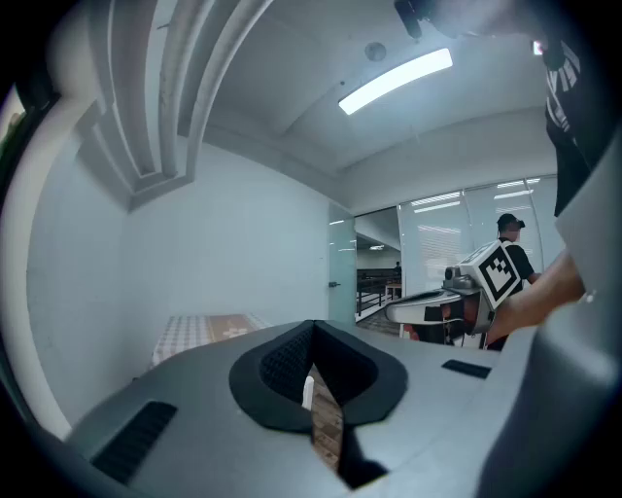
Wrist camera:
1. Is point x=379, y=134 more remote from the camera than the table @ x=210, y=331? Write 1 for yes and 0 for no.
1
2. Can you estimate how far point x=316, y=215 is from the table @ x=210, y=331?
Best guess: 2.00 m.
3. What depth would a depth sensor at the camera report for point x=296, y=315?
Roughly 1.81 m from the viewpoint.
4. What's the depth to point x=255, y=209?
1.59 m from the camera.
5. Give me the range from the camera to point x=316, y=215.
2.30 m or so.
